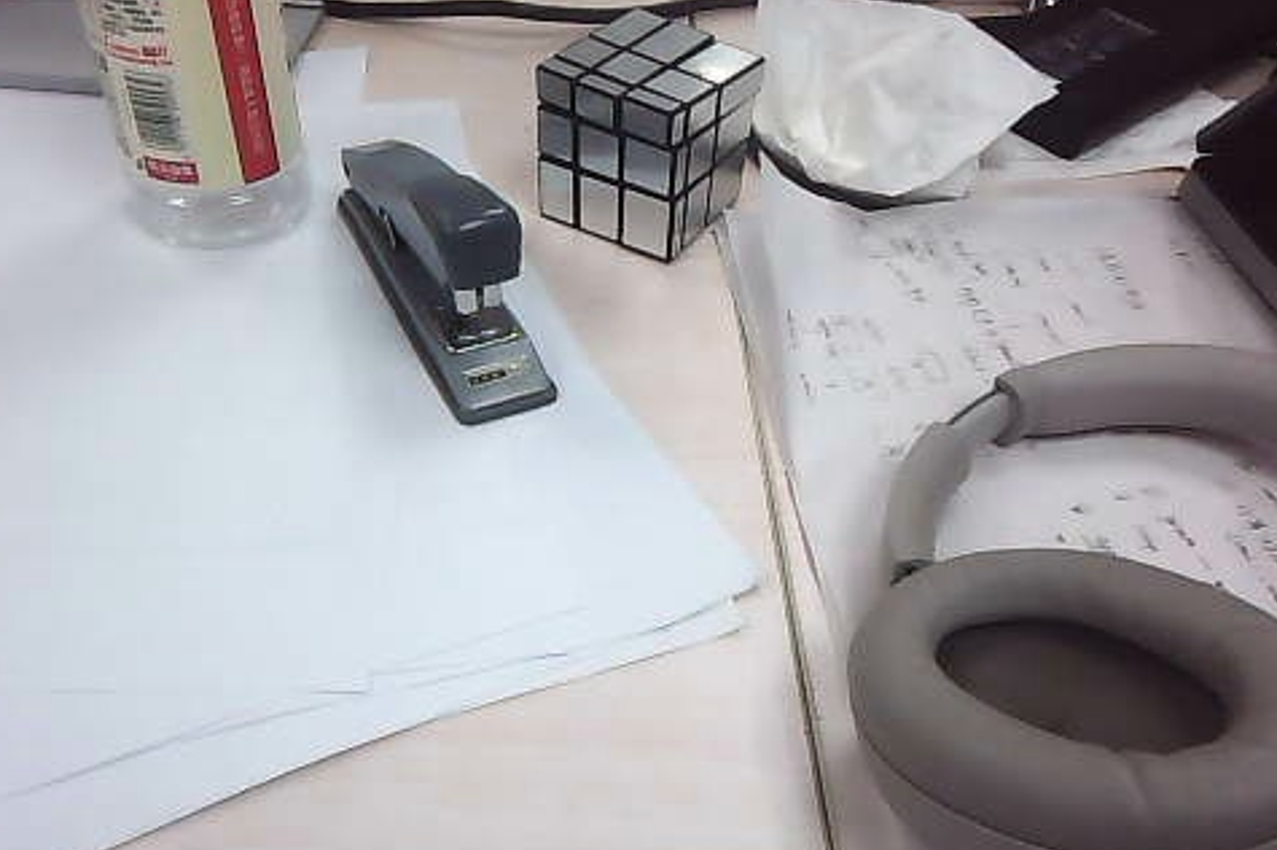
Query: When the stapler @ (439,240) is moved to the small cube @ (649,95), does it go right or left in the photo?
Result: right
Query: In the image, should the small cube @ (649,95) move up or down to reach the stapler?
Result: down
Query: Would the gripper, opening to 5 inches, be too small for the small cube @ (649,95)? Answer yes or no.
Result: no
